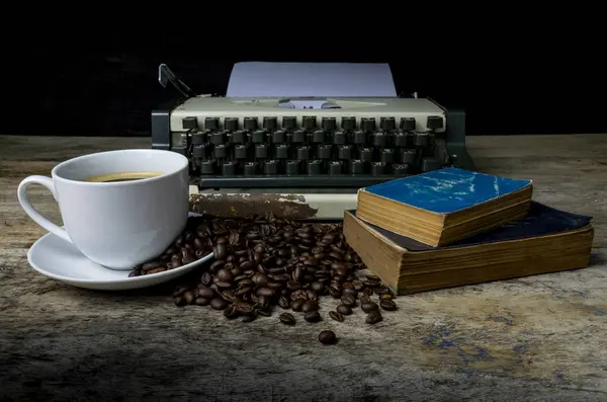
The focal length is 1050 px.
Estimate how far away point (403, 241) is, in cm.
82.5
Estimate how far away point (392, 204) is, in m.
0.85
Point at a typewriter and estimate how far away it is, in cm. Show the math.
Location: (307, 141)
Opposite edges: (152, 138), (464, 147)
Apparent size = sqrt((464 - 152)^2 + (147 - 138)^2) = 312 px
Physical size: about 31.6 cm
Distance = focal length * physical size / apparent size = 1050 * 31.6 / 312 = 106.3 cm
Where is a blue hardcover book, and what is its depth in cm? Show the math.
Location: (444, 205)
Opposite edges: (357, 209), (529, 198)
Apparent size = sqrt((529 - 357)^2 + (209 - 198)^2) = 172 px
Physical size: about 14.0 cm
Distance = focal length * physical size / apparent size = 1050 * 14.0 / 172 = 85.5 cm
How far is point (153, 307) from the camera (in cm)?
79.9
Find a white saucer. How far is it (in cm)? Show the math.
Location: (90, 271)
Opposite edges: (27, 257), (211, 257)
Apparent size = 211 - 27 = 184 px
Physical size: about 14.5 cm
Distance = focal length * physical size / apparent size = 1050 * 14.5 / 184 = 82.7 cm
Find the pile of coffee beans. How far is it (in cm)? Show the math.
Location: (278, 270)
Opposite edges: (139, 268), (394, 295)
Apparent size = sqrt((394 - 139)^2 + (295 - 268)^2) = 256 px
Physical size: about 20.4 cm
Distance = focal length * physical size / apparent size = 1050 * 20.4 / 256 = 83.7 cm
